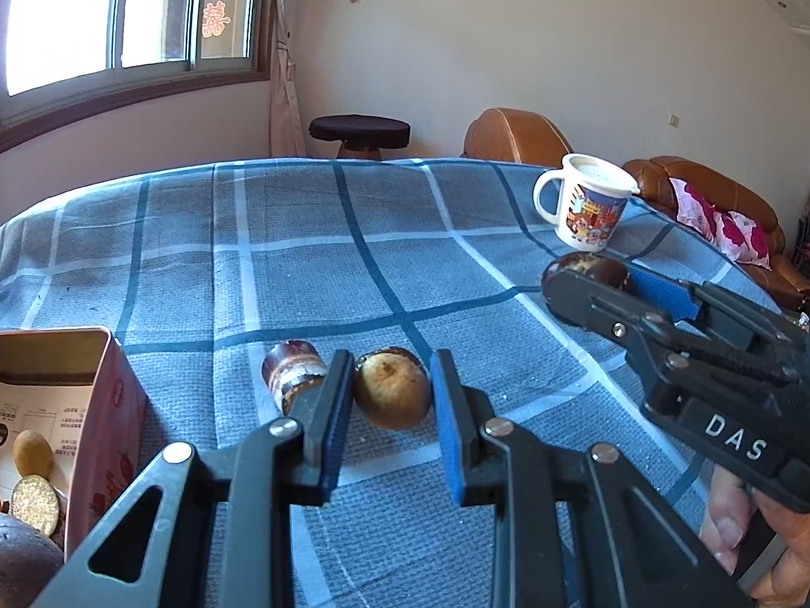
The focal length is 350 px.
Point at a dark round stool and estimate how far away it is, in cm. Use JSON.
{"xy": [359, 132], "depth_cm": 185.3}
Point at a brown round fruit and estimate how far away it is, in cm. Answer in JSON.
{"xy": [393, 386], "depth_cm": 10.6}
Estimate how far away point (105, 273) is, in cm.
23.2
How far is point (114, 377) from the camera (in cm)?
12.7
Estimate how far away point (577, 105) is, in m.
2.028
